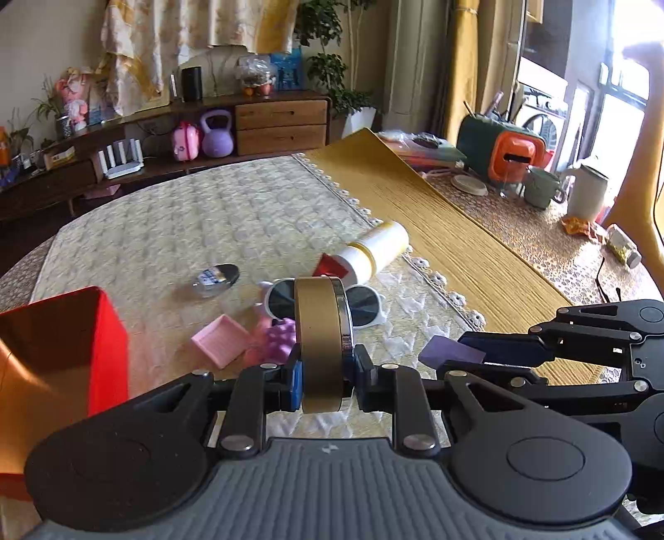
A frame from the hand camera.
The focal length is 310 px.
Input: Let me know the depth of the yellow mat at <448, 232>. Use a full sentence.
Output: The yellow mat at <448, 232> has a depth from the camera of 440 millimeters.
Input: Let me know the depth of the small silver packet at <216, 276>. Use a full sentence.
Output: The small silver packet at <216, 276> has a depth from the camera of 317 millimeters.
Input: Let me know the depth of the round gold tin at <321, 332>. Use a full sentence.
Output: The round gold tin at <321, 332> has a depth from the camera of 128 millimeters.
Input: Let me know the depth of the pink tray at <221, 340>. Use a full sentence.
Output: The pink tray at <221, 340> has a depth from the camera of 264 millimeters.
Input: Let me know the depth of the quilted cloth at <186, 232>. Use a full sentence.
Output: The quilted cloth at <186, 232> has a depth from the camera of 406 millimeters.
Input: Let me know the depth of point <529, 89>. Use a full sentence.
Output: Point <529, 89> has a depth from the camera of 1378 millimeters.
